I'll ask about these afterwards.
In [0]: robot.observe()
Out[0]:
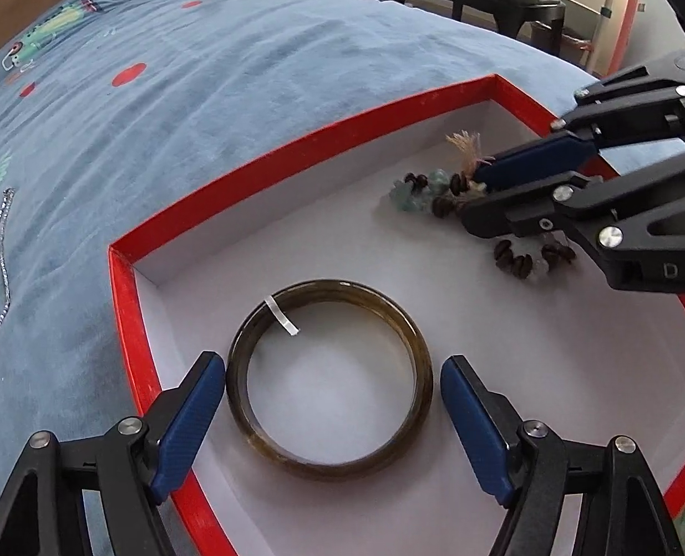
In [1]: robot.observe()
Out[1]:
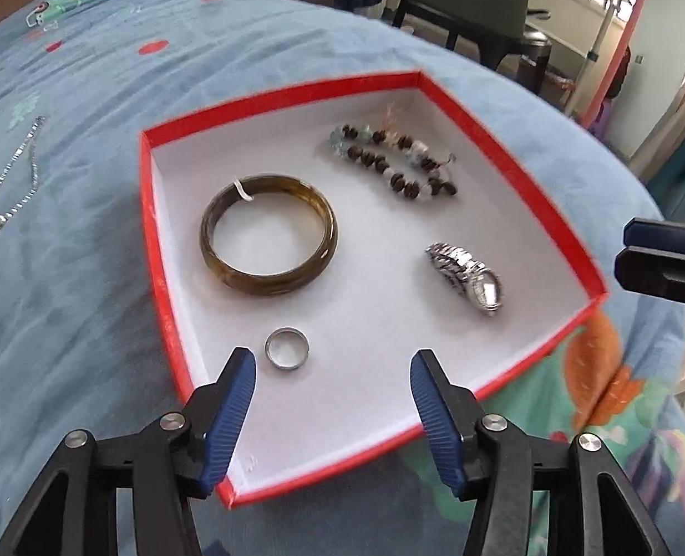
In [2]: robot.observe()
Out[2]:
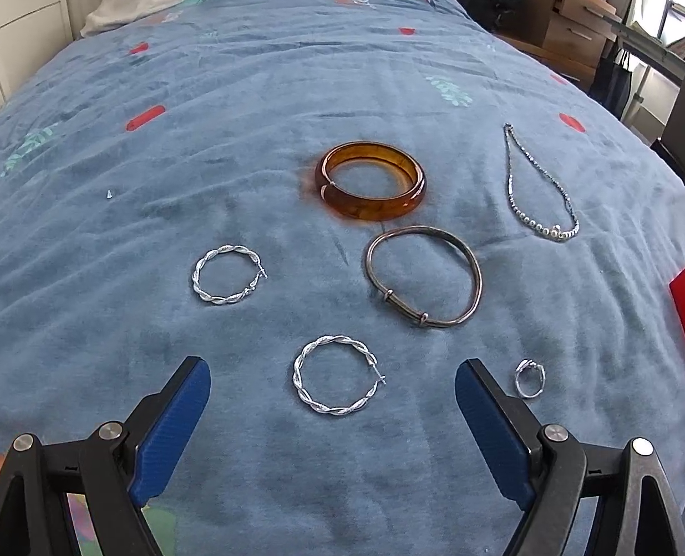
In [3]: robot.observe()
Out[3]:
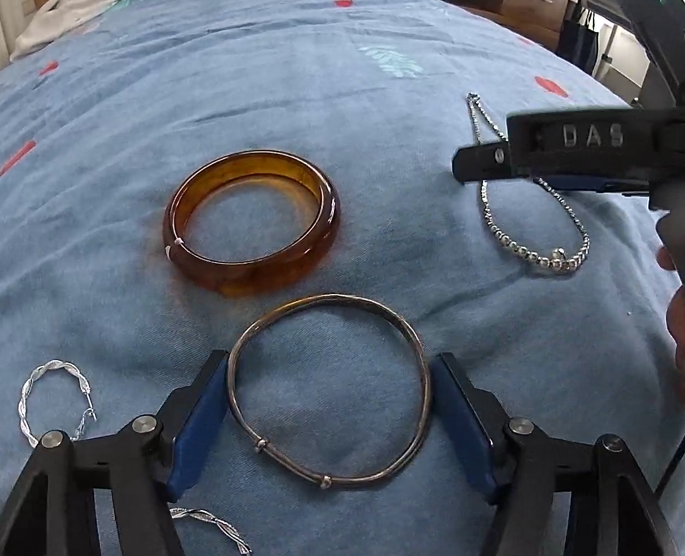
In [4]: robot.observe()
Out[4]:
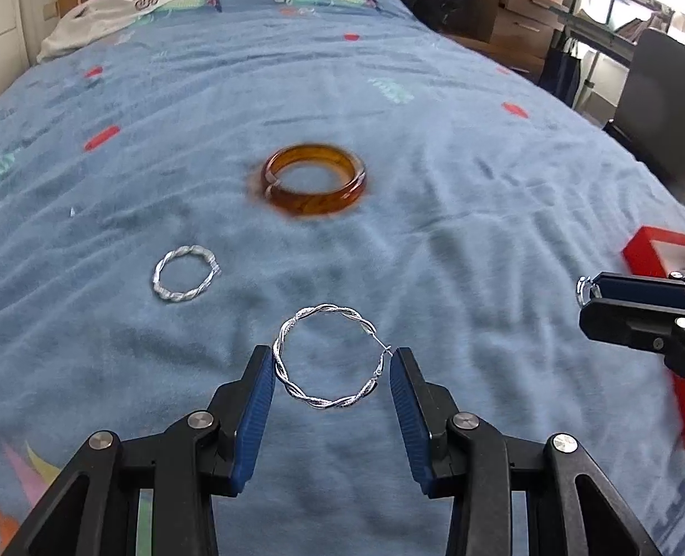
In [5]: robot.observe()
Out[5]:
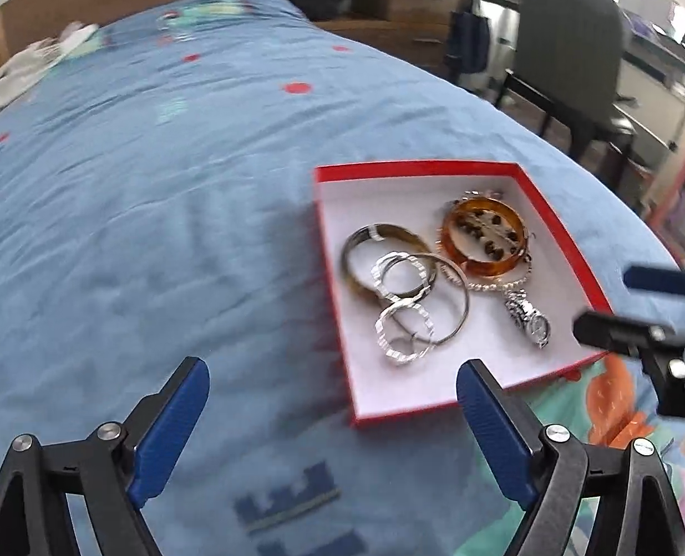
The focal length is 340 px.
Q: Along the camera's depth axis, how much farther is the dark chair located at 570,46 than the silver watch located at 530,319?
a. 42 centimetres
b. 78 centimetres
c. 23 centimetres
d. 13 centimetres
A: a.
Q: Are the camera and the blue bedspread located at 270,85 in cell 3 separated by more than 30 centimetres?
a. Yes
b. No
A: b.
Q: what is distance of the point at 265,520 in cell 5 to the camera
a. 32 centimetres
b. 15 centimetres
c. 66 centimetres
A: b.
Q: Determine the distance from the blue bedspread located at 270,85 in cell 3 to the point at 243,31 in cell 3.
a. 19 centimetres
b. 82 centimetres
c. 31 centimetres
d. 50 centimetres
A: a.
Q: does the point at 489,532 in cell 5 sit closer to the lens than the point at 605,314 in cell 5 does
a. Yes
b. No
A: b.
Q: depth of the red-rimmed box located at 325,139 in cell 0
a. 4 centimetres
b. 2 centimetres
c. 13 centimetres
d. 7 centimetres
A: c.
